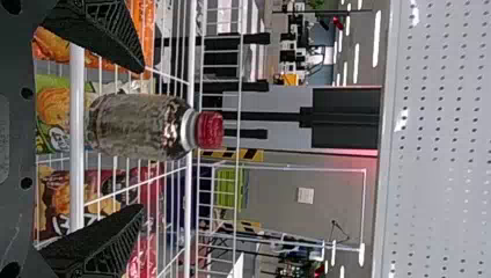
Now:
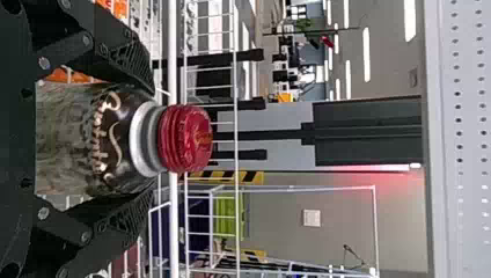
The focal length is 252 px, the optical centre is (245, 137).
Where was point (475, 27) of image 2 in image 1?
[424, 49]
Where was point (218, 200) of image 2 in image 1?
[219, 174]
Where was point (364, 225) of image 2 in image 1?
[353, 204]
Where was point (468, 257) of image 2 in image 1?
[399, 217]
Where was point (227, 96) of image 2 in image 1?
[233, 76]
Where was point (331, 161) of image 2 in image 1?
[326, 144]
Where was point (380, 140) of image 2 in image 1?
[372, 128]
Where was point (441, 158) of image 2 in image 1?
[389, 146]
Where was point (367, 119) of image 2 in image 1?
[362, 108]
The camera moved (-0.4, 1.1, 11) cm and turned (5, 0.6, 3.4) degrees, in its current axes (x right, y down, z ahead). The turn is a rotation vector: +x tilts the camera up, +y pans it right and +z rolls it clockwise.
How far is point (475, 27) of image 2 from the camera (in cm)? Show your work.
In image 1: (424, 49)
Lens distortion: small
With the camera's turn undone = (424, 49) rotated by (-5, -0.6, -3.4) degrees = (411, 64)
Shift in x = 411 - 475 = -64 px
Pixels from centre = 411 - 245 = 166 px
Depth = (focal length * move right - pixels from centre * move ahead) / shift = (252 * (-0.4) - 166 * 11) / (-64) = (-100.8 - 1826) / (-64) = -1926.8 / (-64) = 30.1 cm
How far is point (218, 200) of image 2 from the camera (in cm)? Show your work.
In image 1: (219, 174)
Lens distortion: small
With the camera's turn undone = (219, 174) rotated by (-5, -0.6, -3.4) degrees = (219, 198)
Shift in y = 198 - 200 = -2 px, too small to triangulate
Depth by eye ~ 174.4 cm
